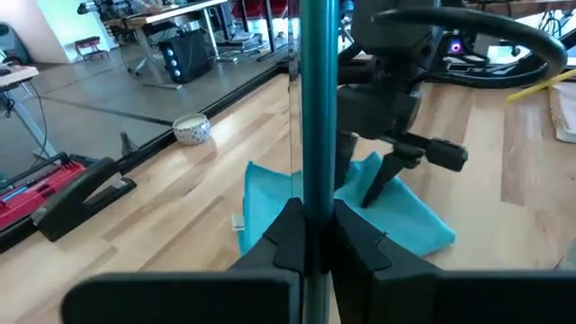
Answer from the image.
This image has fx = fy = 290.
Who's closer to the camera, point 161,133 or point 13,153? point 161,133
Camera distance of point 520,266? 26.1 cm
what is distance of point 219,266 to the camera 30.3 cm
